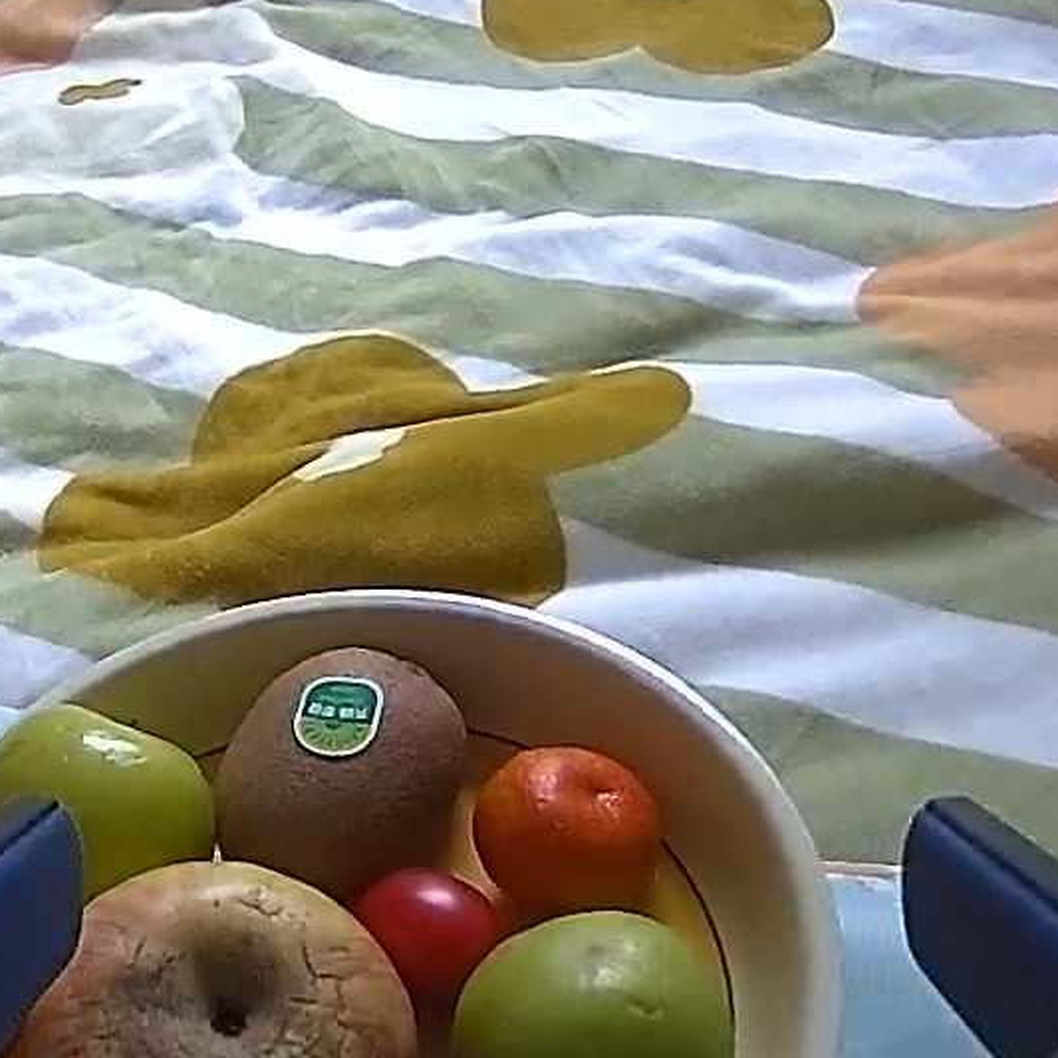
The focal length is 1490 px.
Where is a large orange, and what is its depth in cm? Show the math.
Pixel: (568, 828)
Edges: (473, 837), (659, 822)
Size in pixels = sqrt((659 - 473)**2 + (837 - 822)**2) = 187 px
Actual size ~ 3.9 cm
Distance from the camera = focal length * actual size / size in pixels = 1490 * 3.9 / 187 = 31.1 cm
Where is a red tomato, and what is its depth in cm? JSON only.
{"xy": [425, 918], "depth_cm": 28.2}
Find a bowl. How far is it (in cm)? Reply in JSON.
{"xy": [525, 675], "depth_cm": 33.7}
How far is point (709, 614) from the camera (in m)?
0.62
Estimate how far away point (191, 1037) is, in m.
0.24
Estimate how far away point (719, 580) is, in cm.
63.2
